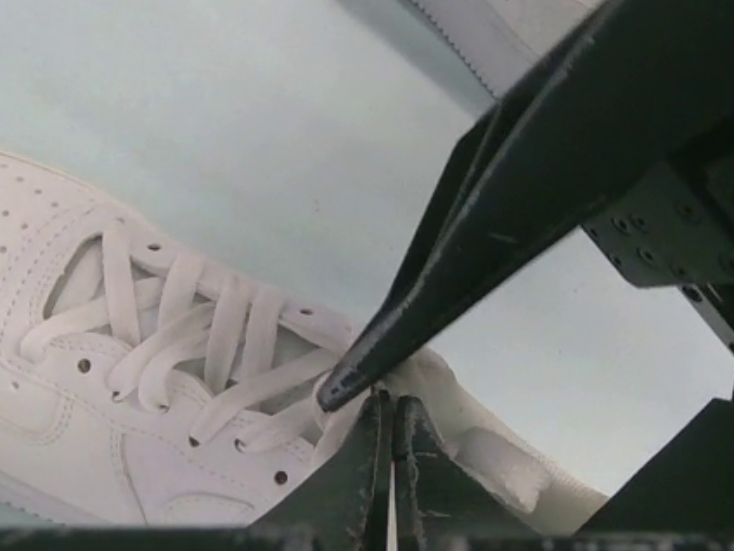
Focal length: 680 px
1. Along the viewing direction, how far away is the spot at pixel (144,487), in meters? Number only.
0.20
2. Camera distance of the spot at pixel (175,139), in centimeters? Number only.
30
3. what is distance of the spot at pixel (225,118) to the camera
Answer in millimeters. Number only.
316
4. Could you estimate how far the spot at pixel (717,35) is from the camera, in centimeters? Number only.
8
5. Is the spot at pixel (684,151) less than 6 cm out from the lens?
No
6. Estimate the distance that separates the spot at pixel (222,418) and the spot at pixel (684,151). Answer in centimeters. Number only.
13
